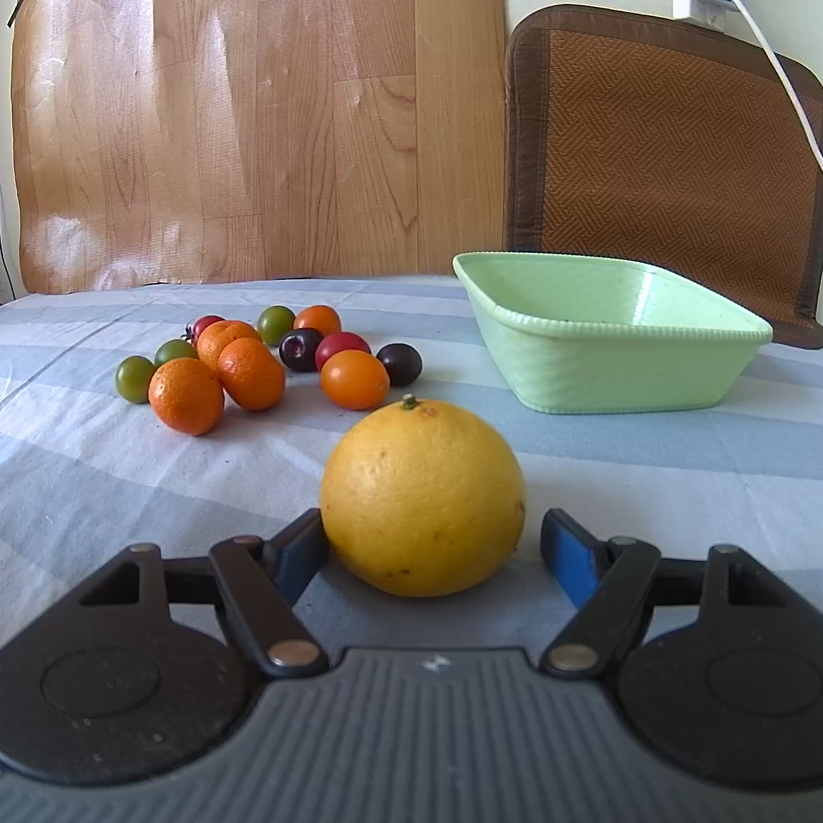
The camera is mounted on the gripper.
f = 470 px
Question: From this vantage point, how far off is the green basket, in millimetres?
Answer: 197

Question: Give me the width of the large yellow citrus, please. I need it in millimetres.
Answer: 52

